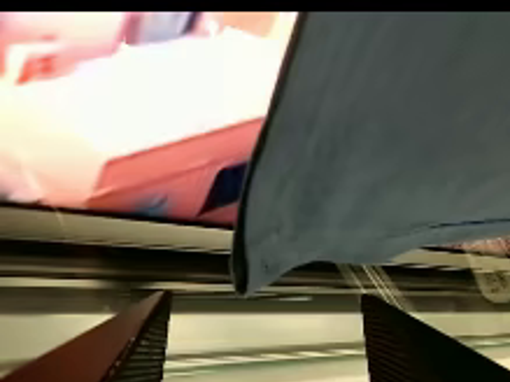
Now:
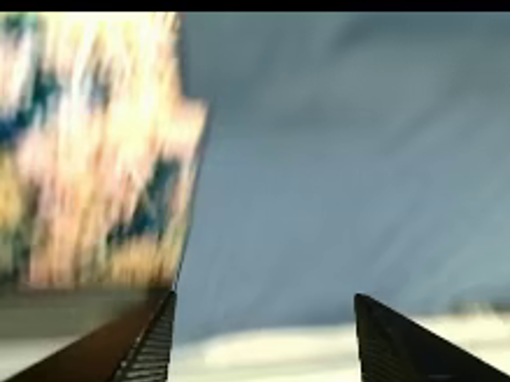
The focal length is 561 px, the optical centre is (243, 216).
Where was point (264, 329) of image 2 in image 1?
[200, 311]
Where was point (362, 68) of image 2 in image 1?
out of view
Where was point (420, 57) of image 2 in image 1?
out of view
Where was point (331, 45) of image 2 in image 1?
out of view
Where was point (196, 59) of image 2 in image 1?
out of view
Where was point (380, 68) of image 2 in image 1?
out of view
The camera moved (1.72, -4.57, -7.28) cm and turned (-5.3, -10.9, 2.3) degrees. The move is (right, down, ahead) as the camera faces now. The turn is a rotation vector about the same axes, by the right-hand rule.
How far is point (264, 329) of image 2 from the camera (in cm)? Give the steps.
In image 1: (200, 311)
Lens distortion: small
Corrected for the turn = (200, 311) rotated by (5.3, 10.9, -2.3) degrees = (310, 258)
Disparity in y = 258 − 329 = -71 px
Pixels from centre = 258 − 216 = 42 px
Depth = (focal length × move down − pixels from centre × move ahead) ÷ disparity = (561 × (-4.57) − 42 × (-7.28)) ÷ (-71) = (-2563.77 − (-305.76)) ÷ (-71) = -2258.01 ÷ (-71) = 31.8 cm
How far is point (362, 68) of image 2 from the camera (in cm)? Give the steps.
In image 1: out of view, so can't triangulate
Depth by eye ≈ 21.0 cm
